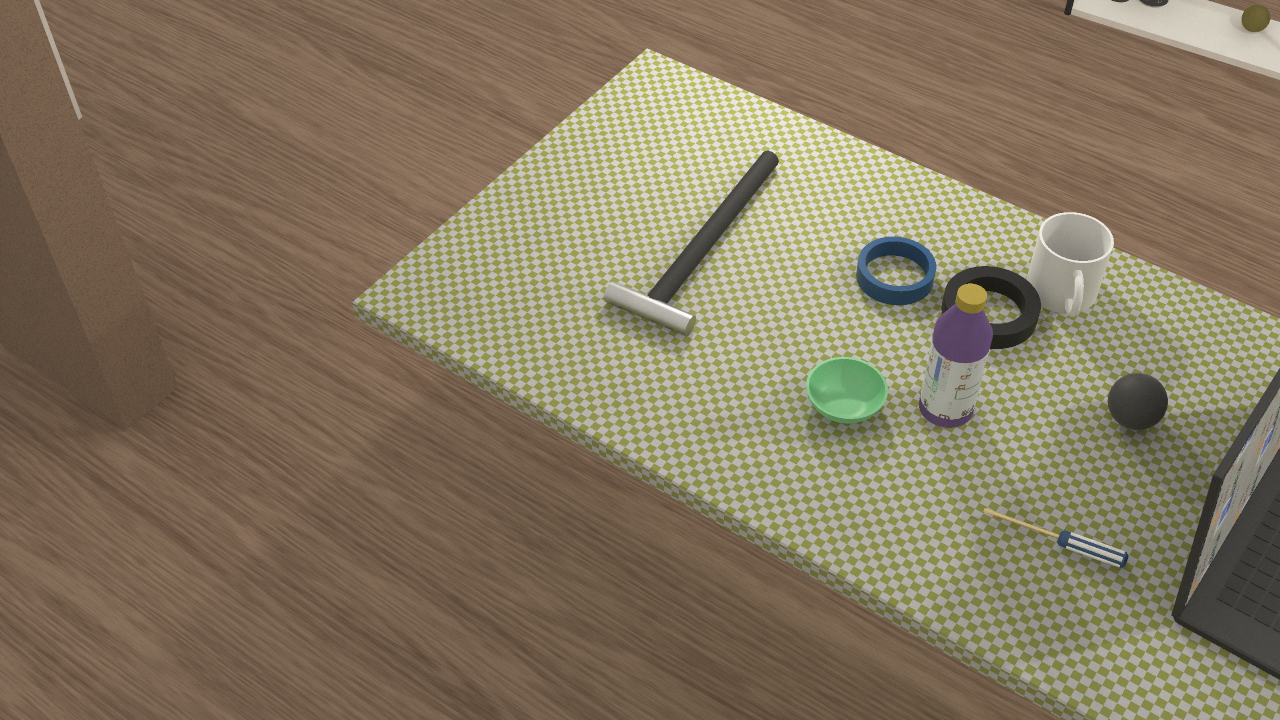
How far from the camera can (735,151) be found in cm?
193.0

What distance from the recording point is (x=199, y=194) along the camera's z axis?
281.7cm

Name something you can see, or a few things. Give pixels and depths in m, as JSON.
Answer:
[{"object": "ball", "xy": [1137, 401], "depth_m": 1.572}, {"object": "bowl", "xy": [846, 389], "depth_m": 1.652}]

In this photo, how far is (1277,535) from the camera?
150.6 cm

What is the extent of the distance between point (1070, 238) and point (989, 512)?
40.4 cm

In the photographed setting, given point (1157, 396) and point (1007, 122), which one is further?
point (1007, 122)

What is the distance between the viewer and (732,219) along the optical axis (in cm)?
182.3

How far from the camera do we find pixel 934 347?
1554 mm

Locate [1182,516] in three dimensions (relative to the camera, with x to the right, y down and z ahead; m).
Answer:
(0.568, 0.164, 1.538)

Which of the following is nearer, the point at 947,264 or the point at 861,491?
the point at 861,491

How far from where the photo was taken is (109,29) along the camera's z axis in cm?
317.0

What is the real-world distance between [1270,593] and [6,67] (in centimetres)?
164.5

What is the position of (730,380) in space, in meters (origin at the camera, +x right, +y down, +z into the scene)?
(0.103, 0.023, 1.667)

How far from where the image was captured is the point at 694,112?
78.10 inches

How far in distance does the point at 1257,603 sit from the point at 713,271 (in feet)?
2.324

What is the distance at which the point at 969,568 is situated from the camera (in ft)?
4.912

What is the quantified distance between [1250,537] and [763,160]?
0.741 m
